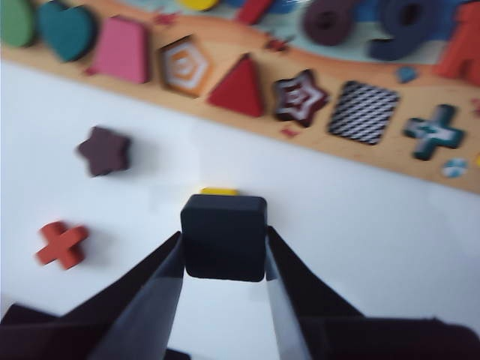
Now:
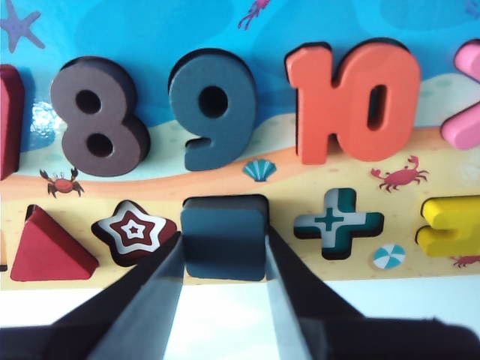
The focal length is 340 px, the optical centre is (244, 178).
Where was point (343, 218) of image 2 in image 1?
[436, 131]
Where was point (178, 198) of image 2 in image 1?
[342, 78]
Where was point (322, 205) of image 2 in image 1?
[430, 114]
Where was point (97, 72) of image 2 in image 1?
out of view
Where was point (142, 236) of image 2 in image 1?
[296, 103]
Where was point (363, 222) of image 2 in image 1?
[449, 137]
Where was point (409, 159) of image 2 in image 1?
out of view
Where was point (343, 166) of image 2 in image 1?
[456, 90]
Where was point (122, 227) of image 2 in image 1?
[288, 92]
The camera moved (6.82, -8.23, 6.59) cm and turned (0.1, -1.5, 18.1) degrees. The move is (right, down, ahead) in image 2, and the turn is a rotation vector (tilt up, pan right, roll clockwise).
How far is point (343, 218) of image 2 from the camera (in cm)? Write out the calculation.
In image 1: (436, 131)
Lens distortion: small
Corrected for the turn = (436, 131) rotated by (-0.1, 1.5, -18.1) degrees = (423, 71)
Disparity in y = 71 − 218 = -147 px
Pixels from centre = 71 − 178 = -107 px
Depth = (focal length × move down − pixels from centre × move ahead) ÷ disparity = (340 × (-8.23) − (-107) × 6.59) ÷ (-147) = (-2798.2 − (-705.13)) ÷ (-147) = -2093.07 ÷ (-147) = 14.2 cm
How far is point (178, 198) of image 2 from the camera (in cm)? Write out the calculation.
In image 1: (342, 78)
Lens distortion: small
Corrected for the turn = (342, 78) rotated by (-0.1, 1.5, -18.1) degrees = (315, 51)
Disparity in y = 51 − 198 = -147 px
Pixels from centre = 51 − 178 = -127 px
Depth = (focal length × move down − pixels from centre × move ahead) ÷ disparity = (340 × (-8.23) − (-127) × 6.59) ÷ (-147) = (-2798.2 − (-836.93)) ÷ (-147) = -1961.27 ÷ (-147) = 13.3 cm
